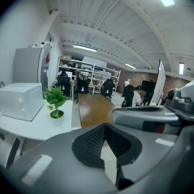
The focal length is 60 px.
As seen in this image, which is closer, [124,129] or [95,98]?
[124,129]

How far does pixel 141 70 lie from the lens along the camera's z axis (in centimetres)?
340.4

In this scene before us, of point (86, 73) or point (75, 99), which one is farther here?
point (75, 99)

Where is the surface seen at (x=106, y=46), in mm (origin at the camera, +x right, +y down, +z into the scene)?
(413, -2773, 2482)

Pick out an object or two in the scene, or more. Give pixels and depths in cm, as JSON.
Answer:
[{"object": "plant", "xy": [56, 99], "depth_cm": 32.3}]

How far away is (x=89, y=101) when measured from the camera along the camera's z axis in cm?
95.8

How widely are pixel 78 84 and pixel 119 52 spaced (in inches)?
116.54

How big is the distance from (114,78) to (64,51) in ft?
13.014

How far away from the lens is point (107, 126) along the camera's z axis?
0.307 feet

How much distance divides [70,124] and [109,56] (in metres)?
4.284

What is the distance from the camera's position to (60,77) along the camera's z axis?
1965 millimetres

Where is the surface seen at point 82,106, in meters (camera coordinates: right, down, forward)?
(-0.194, 0.131, 0.773)

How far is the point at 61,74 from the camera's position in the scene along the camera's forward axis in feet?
6.884

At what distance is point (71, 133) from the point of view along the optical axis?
0.067m

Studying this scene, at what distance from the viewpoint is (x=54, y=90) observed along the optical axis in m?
0.317

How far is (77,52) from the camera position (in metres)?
2.925

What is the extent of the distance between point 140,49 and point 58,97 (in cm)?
344.3

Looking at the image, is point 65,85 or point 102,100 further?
point 65,85
